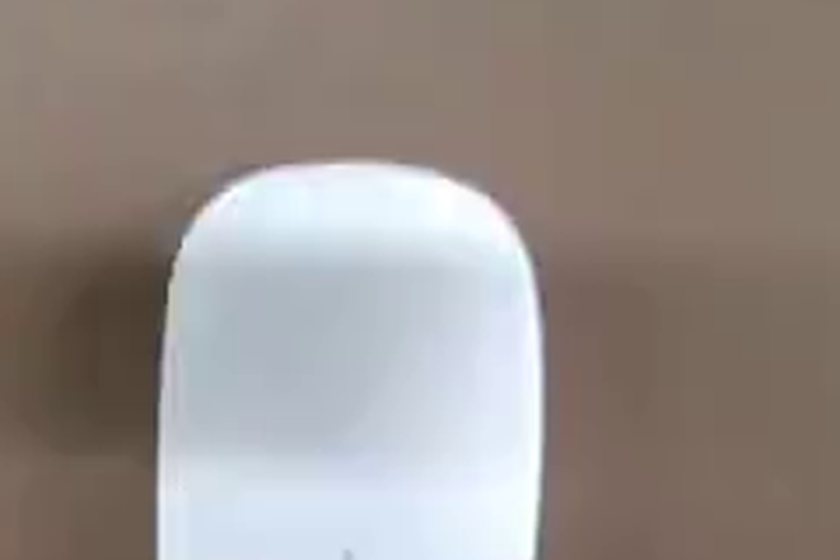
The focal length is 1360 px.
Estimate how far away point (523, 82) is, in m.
0.211
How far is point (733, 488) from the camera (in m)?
0.226
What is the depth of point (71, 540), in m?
0.225
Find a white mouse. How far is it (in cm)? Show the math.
Pixel: (355, 327)
Edges: (159, 498), (537, 498)
Span in the image = 537 - 159 = 378 px
Real span: about 6.0 cm
Distance from the camera = focal length * real span / span in the image = 1360 * 6.0 / 378 = 21.6 cm
